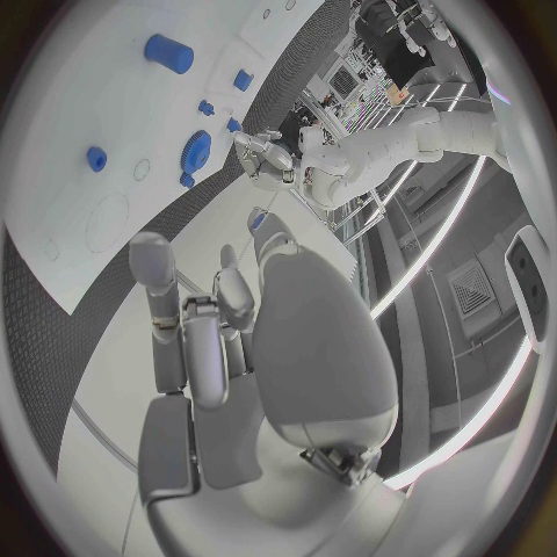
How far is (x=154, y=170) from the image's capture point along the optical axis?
0.150m

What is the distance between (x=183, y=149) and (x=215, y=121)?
0.227 feet

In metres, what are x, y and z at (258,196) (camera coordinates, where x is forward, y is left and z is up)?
(1.204, 0.122, 0.538)

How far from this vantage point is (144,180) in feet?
0.468

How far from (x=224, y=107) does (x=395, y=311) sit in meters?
3.203

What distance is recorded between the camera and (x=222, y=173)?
0.400m

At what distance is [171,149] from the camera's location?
0.155 metres

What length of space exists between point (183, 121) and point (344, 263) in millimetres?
1434

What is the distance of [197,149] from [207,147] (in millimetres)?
18

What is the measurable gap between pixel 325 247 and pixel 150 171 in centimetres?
131.3

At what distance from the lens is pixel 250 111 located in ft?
0.923

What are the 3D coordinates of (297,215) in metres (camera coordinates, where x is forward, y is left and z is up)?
(1.245, -0.201, 0.424)

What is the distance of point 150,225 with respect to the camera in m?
0.217

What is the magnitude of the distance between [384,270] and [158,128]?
3372 millimetres

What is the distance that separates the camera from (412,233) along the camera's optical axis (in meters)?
2.356

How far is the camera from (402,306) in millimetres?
2213

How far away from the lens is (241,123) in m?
0.287

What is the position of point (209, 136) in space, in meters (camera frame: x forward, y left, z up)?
(0.199, 0.102, 0.183)
